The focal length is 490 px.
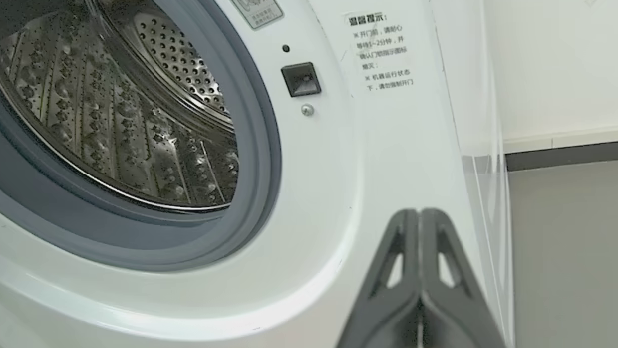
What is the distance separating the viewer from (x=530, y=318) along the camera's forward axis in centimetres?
66.7

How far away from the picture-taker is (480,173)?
0.423 m

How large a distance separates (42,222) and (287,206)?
0.265m

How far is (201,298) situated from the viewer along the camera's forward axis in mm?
528

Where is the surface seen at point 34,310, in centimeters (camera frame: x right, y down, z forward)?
(-29.8, 15.1, 59.7)

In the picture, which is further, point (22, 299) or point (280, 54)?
point (22, 299)

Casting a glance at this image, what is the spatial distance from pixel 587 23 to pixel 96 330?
85.1 cm

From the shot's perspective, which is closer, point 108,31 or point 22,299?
point 22,299

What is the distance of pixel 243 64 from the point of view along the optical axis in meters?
0.357

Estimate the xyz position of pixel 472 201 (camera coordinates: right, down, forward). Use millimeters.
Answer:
(122, 20, 353)

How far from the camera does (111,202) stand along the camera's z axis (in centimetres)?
59.4

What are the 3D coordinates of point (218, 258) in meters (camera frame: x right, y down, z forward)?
(-0.082, 0.078, 0.478)

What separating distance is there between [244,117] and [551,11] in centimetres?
66.4

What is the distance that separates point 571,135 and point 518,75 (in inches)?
6.42

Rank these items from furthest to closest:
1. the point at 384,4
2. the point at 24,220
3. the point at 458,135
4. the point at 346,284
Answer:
the point at 24,220 → the point at 346,284 → the point at 458,135 → the point at 384,4

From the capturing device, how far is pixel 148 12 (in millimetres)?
813

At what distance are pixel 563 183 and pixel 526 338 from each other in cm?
37.5

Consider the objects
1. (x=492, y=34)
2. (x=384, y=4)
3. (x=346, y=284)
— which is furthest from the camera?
(x=492, y=34)

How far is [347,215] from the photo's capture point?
39.3 centimetres

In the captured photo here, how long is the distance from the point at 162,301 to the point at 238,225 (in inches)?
6.64

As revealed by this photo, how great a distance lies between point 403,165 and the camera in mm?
334

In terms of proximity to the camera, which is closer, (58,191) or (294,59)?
(294,59)

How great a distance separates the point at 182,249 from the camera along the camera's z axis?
0.489m
